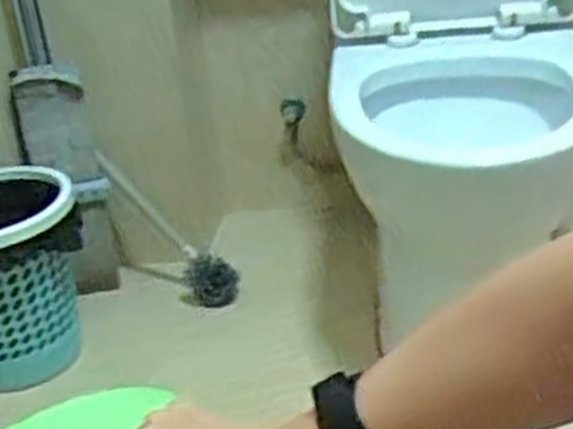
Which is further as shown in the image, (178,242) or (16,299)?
(178,242)

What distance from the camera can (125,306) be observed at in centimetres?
136.7

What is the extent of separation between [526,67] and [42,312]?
2.476 feet

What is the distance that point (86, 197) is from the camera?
136.4cm

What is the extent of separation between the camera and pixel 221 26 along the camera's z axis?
1.617m

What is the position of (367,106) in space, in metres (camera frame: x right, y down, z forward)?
(0.112, -0.150, 1.261)

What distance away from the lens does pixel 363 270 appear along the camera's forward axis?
51.40 inches

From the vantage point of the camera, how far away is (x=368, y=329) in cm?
130.6

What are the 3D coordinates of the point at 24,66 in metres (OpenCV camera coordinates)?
(-0.400, -0.227, 1.349)

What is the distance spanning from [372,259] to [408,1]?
0.372m

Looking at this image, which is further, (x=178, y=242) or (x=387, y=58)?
(x=178, y=242)

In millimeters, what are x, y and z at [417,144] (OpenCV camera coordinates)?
(176, -94, 1223)

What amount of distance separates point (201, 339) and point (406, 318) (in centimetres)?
32.6

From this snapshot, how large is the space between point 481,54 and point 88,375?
738 mm

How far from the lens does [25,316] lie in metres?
1.237

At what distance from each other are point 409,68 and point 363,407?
3.022 feet

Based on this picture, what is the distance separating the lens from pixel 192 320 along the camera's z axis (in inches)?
54.74

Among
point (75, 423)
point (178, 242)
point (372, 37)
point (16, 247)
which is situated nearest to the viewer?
point (75, 423)

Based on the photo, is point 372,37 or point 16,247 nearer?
point 16,247

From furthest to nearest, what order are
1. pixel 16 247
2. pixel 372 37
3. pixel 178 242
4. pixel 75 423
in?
pixel 178 242, pixel 372 37, pixel 16 247, pixel 75 423

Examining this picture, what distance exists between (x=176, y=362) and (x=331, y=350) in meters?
0.246

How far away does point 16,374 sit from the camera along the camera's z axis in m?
1.268

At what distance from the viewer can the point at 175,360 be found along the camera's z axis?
136.7 cm
